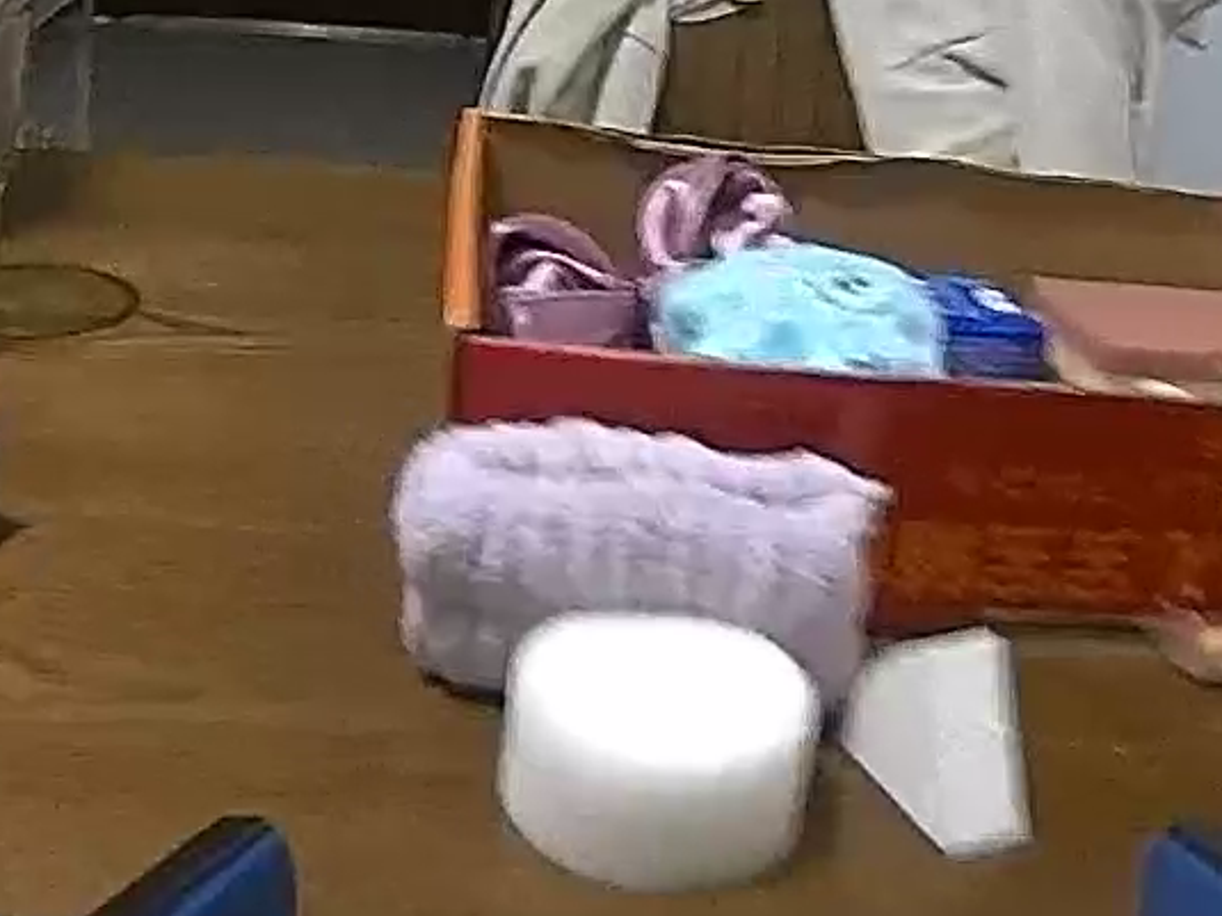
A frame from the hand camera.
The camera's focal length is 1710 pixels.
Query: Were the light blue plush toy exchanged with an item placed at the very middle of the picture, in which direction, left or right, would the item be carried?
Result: Right.
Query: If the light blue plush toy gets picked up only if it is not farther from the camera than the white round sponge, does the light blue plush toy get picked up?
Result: No.
